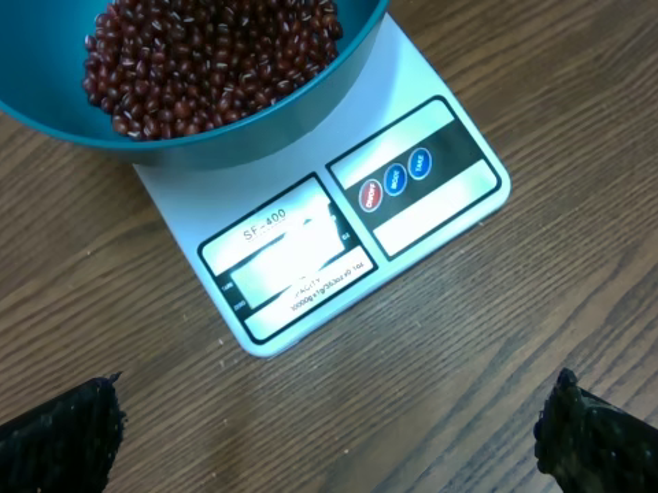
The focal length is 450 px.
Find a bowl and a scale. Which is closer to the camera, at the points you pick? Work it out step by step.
Bowl: at (13, 40), depth ≈ 17.4 cm
Scale: at (302, 226), depth ≈ 21.2 cm
Comparison: 17.4 < 21.2
Answer: bowl
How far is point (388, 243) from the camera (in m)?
0.21
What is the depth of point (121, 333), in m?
0.23
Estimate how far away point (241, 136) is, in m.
0.14
